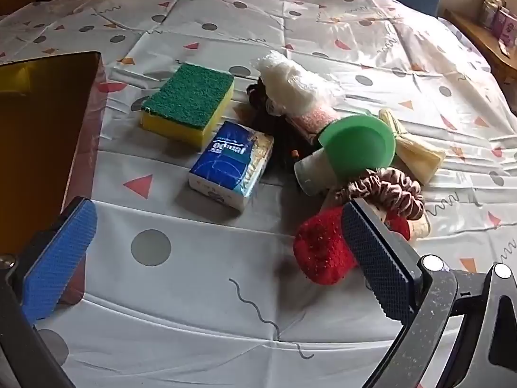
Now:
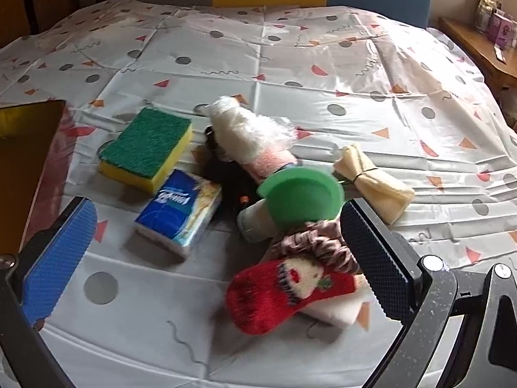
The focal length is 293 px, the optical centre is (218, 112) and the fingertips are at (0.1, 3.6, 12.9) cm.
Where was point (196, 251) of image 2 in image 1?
[252, 204]
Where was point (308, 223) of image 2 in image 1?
[368, 170]
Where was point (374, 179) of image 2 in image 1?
[409, 140]
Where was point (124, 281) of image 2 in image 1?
[177, 238]
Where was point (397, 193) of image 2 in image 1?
[431, 154]
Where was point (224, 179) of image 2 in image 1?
[275, 133]
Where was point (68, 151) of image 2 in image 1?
[100, 106]
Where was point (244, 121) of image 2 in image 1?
[298, 74]
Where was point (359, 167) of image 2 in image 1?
[395, 130]
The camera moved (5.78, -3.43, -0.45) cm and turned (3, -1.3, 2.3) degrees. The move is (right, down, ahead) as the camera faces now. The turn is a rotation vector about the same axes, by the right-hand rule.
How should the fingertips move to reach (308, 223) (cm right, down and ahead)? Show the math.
Match in image 1: (368, 170)
Lens distortion: too large to triangulate
Depth by eye ~ 21.3 cm
Right of the camera ~ 7.1 cm
Down from the camera ~ 8.8 cm
From the fingertips = (right, down, depth) - fingertips = (7.1, 8.8, 21.3) - (0.1, 3.6, 12.9) = (7.0, 5.2, 8.4) cm
Between the fingers? no
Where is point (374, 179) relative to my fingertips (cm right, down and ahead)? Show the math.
Match in image 1: (409, 140)
Lens distortion: too large to triangulate
Depth by eye ~ 27.9 cm
Right of the camera ~ 16.9 cm
Down from the camera ~ 7.2 cm
From the fingertips = (right, down, depth) - fingertips = (16.9, 7.2, 27.9) - (0.1, 3.6, 12.9) = (16.8, 3.6, 15.0) cm
Between the fingers? no
